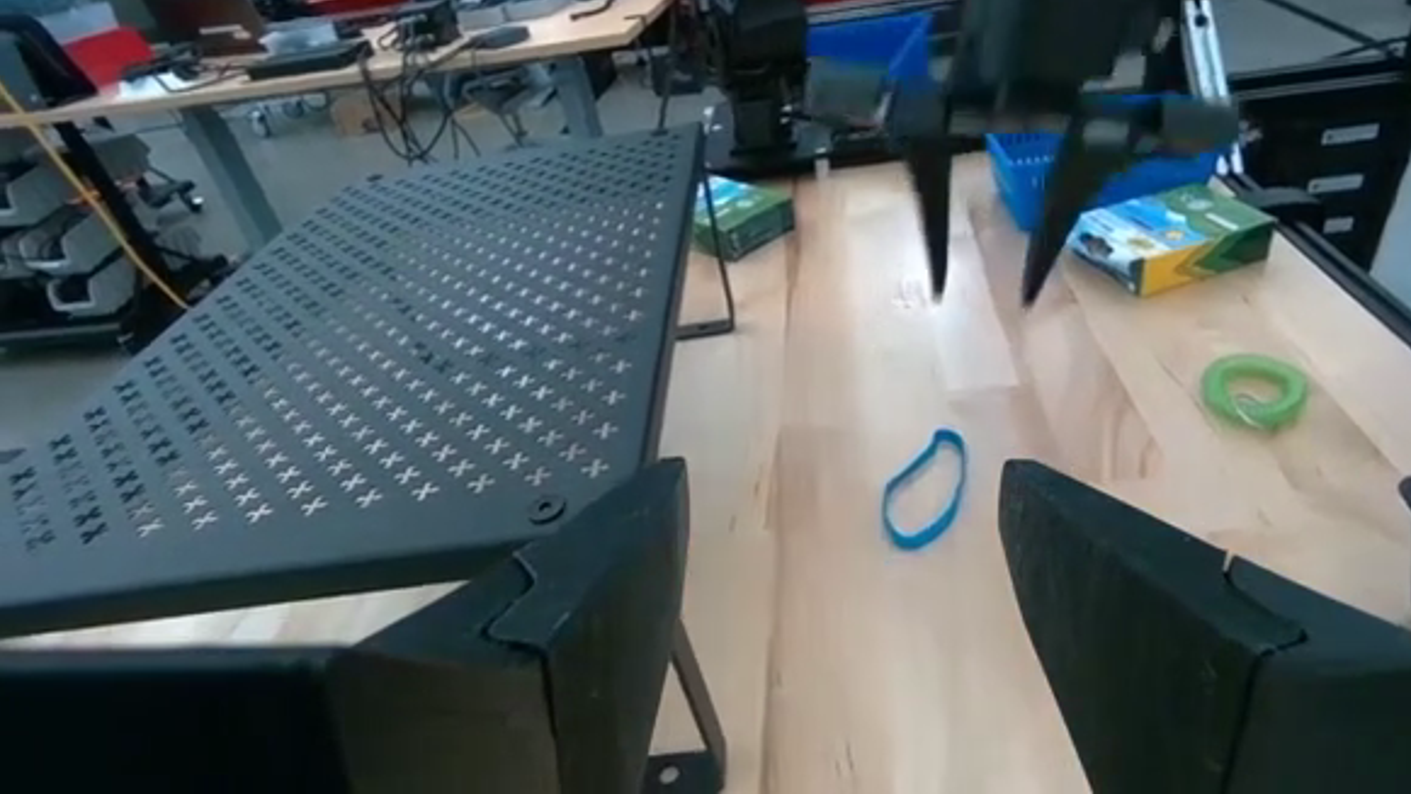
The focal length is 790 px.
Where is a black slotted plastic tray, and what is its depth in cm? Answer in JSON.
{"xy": [370, 421], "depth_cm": 24.5}
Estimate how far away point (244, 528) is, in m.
0.21
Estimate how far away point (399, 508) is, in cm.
20.9
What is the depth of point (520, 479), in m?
0.21
